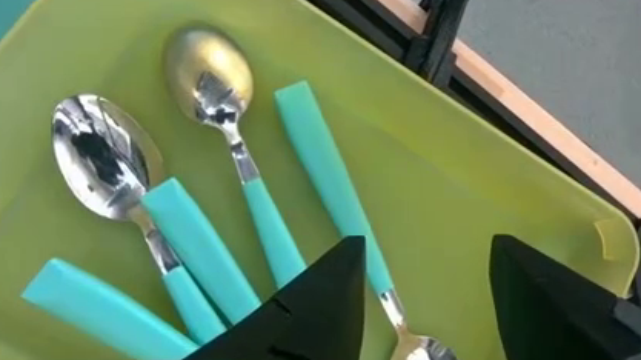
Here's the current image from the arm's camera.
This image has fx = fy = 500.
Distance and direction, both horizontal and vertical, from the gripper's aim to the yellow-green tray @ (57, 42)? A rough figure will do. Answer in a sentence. In the wrist camera view, aligning the jaws with the yellow-green tray @ (57, 42) takes a move of 5 inches to the left and 2 inches up.
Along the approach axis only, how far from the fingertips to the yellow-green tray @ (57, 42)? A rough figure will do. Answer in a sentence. The forward distance from the fingertips along the gripper's pointing direction to the yellow-green tray @ (57, 42) is 4 inches.
